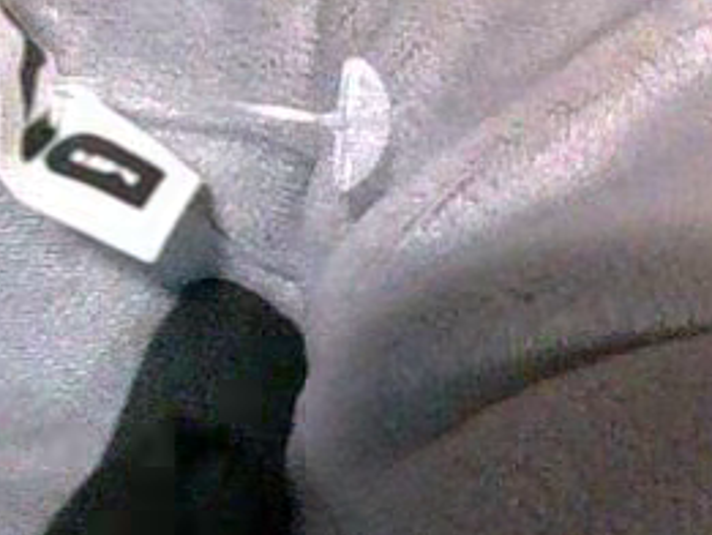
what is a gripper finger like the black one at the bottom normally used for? grasping and holding things
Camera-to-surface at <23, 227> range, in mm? 99 millimeters
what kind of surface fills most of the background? soft, wrinkled grey fabric
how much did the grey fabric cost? i can't tell the price of the fabric from a photo.
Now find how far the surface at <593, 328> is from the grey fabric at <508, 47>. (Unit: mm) 26 millimeters
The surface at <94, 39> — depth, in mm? 97 millimeters
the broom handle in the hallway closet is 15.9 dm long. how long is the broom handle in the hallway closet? 15.9 dm
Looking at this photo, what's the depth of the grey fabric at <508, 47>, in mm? 85 millimeters
